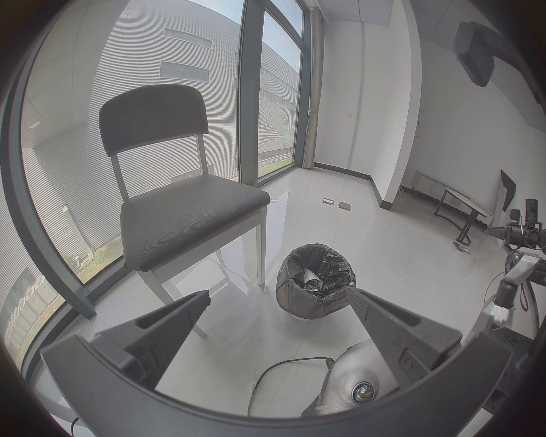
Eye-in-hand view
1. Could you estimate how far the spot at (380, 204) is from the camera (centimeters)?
Approximately 144.5cm.
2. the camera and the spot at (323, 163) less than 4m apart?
Yep.
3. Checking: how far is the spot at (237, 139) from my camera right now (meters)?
Approximately 1.183m.
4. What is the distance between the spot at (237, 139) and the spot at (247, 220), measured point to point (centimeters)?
Approximately 109.5cm.
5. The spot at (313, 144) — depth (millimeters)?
Approximately 2282mm.
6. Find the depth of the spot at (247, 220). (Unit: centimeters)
Approximately 38.5cm.
